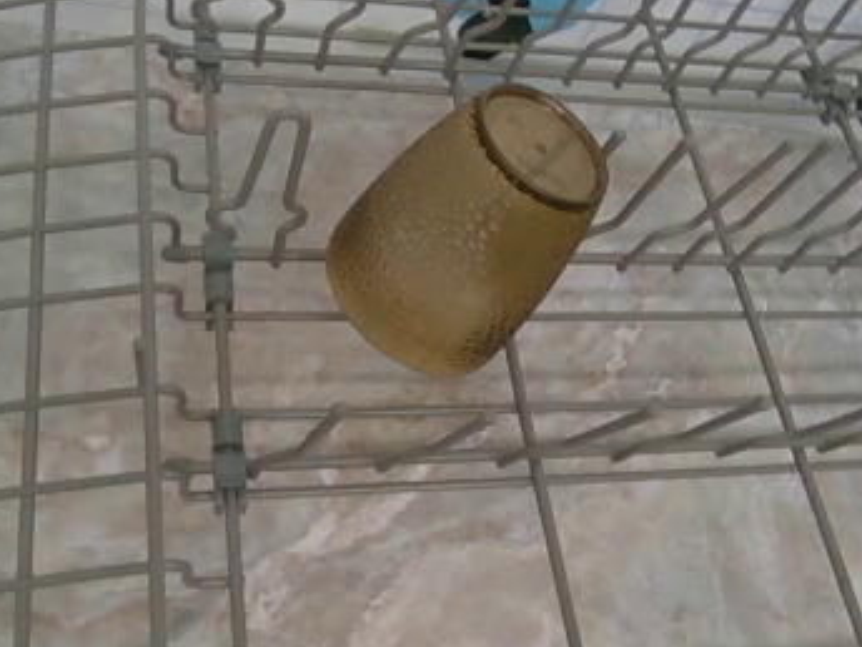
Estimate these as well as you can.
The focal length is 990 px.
<question>Does the width of the amber-brown translucent plastic tumbler exceed 4 cm?</question>
<answer>Yes</answer>
<question>how long is the amber-brown translucent plastic tumbler
Use cm.</question>
<answer>9.8 cm</answer>
<question>Estimate depth: the amber-brown translucent plastic tumbler. Use cm.</question>
<answer>30.6 cm</answer>
